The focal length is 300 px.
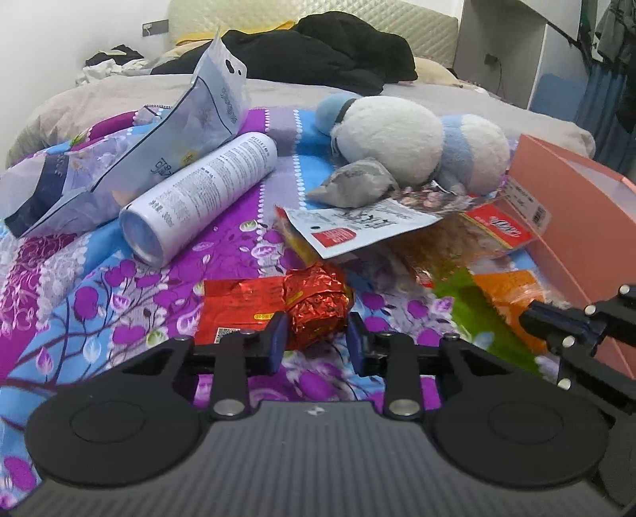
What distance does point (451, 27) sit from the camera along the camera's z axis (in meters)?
1.433

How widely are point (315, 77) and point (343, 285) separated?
21.87 inches

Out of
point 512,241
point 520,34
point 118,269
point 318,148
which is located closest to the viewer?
point 118,269

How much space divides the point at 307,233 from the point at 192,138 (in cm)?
13.9

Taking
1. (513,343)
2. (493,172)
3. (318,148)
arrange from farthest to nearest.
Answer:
1. (318,148)
2. (493,172)
3. (513,343)

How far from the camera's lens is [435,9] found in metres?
1.398

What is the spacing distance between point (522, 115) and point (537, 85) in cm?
114.7

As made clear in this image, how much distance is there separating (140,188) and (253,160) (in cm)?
12.3

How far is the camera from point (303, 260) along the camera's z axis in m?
0.220

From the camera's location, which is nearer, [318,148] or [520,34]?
[318,148]

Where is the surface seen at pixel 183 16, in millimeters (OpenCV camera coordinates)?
(-766, -1333, 1173)

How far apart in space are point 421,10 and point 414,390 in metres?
2.116

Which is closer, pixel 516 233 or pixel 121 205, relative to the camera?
pixel 121 205

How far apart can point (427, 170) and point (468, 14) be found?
6.810ft

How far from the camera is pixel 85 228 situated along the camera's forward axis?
207mm

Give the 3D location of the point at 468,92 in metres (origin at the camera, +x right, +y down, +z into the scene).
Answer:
(0.521, -0.544, 0.831)

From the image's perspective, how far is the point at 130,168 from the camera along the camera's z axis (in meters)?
0.204

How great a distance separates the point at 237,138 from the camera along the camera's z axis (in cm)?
31.4

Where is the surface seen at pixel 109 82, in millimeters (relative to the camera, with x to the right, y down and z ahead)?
(-438, -352, 435)

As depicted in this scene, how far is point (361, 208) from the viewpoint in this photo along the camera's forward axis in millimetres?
278

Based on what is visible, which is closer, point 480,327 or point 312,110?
point 480,327

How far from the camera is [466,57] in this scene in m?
1.594

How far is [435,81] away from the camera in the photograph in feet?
3.153
